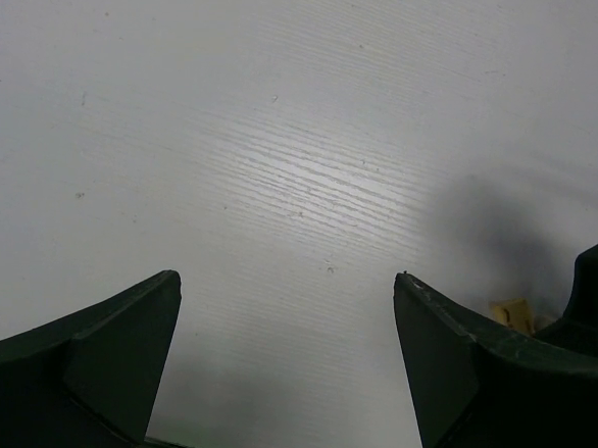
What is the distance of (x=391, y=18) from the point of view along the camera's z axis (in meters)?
0.295

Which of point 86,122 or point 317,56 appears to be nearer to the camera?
point 86,122

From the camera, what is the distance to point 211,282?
26.0 cm

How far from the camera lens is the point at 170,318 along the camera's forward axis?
14.0 centimetres

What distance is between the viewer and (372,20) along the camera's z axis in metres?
0.294

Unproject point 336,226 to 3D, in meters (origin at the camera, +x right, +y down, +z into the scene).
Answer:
(0.025, 0.002, 0.273)

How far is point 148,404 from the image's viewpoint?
0.390 feet

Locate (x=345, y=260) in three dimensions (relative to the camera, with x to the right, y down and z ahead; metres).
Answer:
(0.031, 0.025, 0.271)

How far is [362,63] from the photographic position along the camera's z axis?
28.9 cm

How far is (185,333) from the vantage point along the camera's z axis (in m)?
0.255

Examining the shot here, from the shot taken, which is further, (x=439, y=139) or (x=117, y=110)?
(x=439, y=139)

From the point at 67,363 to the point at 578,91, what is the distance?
36.9 centimetres

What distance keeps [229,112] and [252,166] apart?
4.0cm

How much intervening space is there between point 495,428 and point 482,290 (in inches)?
9.05

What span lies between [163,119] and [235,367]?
17.0 centimetres

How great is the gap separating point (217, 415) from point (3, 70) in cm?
26.2

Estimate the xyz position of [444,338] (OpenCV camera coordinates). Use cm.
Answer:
(3.5, 2.8, 9.6)

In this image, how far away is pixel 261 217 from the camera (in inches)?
10.56

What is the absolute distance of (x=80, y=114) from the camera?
10.33 inches

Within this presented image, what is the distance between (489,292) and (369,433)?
127 mm
